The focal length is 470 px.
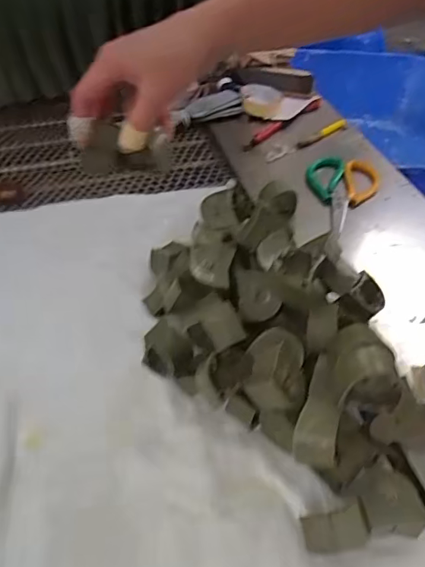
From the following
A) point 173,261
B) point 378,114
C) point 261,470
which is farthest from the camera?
point 378,114

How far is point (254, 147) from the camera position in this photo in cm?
74.3

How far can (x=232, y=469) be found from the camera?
16.15 inches

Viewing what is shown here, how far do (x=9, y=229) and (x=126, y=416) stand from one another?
30.1 cm

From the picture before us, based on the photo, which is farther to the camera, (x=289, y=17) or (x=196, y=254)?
(x=196, y=254)

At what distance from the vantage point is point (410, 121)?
1291mm

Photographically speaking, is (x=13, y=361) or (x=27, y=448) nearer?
(x=27, y=448)

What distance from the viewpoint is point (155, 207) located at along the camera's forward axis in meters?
0.65

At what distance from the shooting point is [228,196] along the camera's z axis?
23.47 inches

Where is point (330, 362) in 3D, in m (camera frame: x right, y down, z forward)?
(0.096, 0.064, 0.380)

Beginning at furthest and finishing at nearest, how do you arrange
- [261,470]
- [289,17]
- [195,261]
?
[195,261]
[261,470]
[289,17]

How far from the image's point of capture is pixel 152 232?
63.5cm

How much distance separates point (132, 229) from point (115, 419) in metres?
0.28

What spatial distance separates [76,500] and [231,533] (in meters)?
0.13

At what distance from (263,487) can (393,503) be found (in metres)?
0.10

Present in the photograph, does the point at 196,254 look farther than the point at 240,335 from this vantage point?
Yes

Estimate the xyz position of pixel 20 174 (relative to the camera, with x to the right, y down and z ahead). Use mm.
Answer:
(-286, -163, 694)

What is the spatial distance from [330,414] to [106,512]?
0.20m

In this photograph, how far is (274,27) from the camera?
347mm

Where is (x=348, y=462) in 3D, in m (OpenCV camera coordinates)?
(0.110, 0.144, 0.381)

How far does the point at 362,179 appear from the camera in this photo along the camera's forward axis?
2.221 ft

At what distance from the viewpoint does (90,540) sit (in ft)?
1.20

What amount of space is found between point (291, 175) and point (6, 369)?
1.509ft
